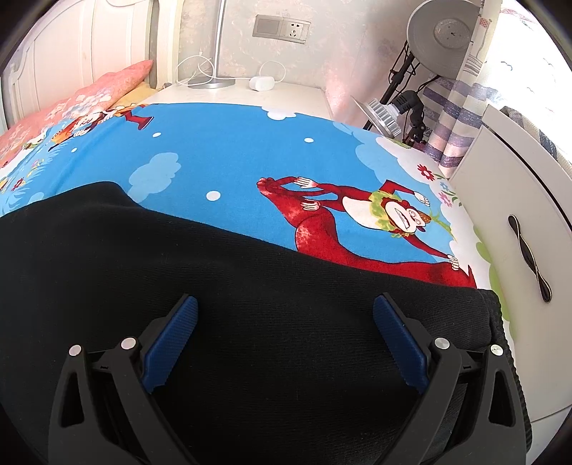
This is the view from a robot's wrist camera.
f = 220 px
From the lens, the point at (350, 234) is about 180 mm away.
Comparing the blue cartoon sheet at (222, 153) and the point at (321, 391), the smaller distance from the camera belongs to the point at (321, 391).
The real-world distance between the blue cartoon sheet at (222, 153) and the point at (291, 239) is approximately 131 mm.
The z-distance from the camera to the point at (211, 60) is 527 mm.
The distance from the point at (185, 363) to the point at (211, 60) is 814 mm.
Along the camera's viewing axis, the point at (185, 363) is 86 mm out.
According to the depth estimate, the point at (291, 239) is 165 mm from the camera.
